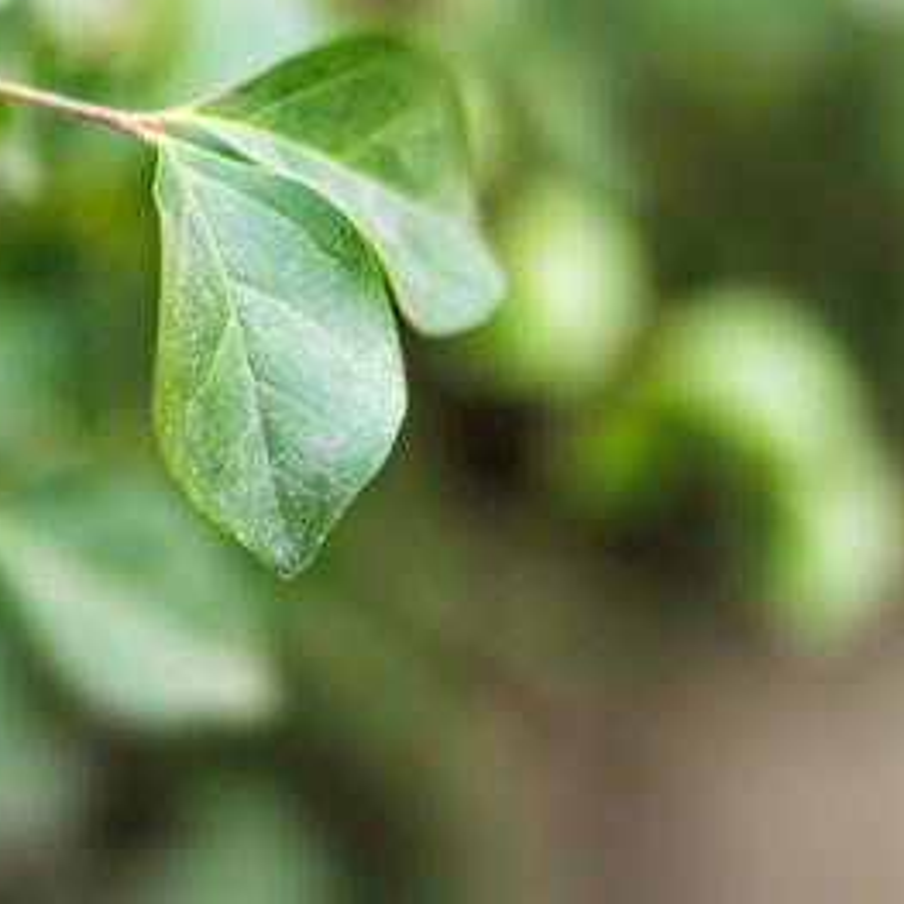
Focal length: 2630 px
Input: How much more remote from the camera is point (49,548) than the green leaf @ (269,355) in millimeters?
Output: around 115 mm
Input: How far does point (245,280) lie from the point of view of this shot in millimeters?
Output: around 243 mm
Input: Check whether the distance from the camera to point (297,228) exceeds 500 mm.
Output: no
